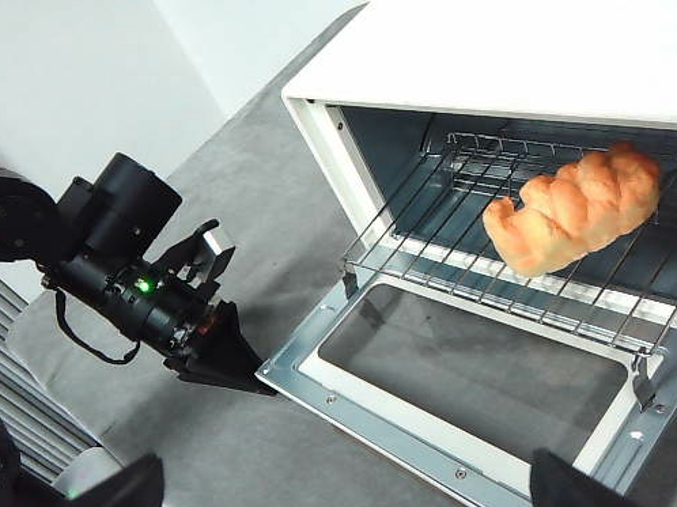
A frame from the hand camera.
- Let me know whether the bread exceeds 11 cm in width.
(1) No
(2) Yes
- 1
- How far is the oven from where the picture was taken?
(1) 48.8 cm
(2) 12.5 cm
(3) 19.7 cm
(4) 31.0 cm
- 1
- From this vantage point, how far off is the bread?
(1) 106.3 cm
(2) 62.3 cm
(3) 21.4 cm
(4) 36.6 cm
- 4
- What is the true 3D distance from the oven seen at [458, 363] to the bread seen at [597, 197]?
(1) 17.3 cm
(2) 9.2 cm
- 1
